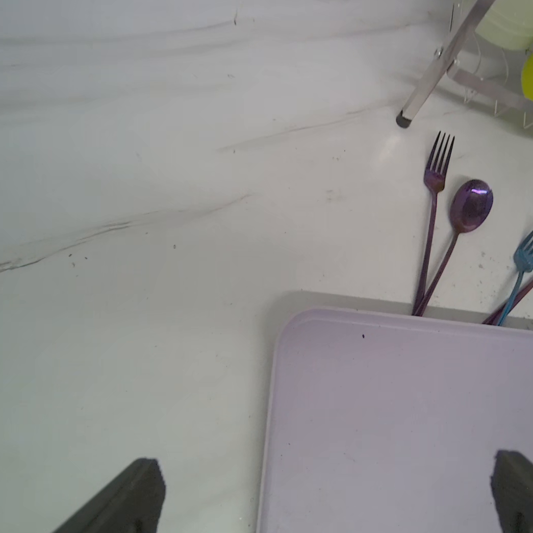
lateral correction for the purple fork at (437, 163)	right
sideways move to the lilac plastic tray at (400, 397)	right 0.082 m
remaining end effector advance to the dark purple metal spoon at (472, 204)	0.265 m
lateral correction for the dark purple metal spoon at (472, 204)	right 0.166 m
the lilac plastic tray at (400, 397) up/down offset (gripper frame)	down 0.130 m
